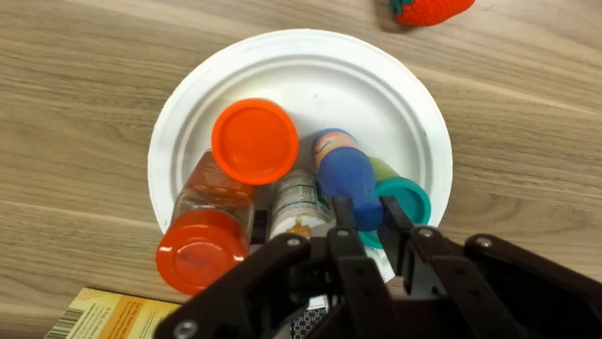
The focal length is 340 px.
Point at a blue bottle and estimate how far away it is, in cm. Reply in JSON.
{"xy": [347, 170], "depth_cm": 18.4}
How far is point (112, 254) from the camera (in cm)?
29.1
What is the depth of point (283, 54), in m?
0.218
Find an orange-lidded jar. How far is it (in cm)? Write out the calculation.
Location: (255, 141)
Endpoints: (211, 141), (298, 141)
Span in the image = 298 - 211 = 87 px
True span: about 5.0 cm
Distance from the camera = focal length * true span / span in the image = 340 * 5.0 / 87 = 19.5 cm
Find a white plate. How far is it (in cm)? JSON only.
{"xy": [301, 43], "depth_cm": 21.6}
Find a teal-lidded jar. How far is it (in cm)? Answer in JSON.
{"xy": [410, 197], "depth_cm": 19.9}
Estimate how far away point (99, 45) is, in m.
0.229
